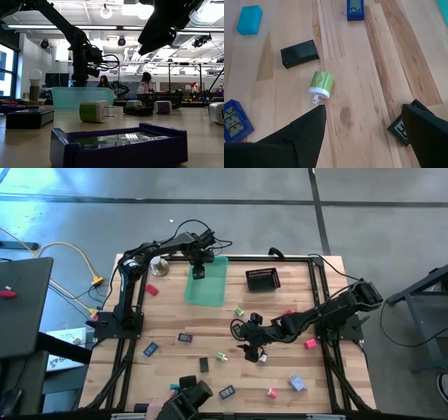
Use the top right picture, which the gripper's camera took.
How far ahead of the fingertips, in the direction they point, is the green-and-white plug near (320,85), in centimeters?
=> 11.5
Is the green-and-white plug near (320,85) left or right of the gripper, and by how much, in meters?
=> left 0.058
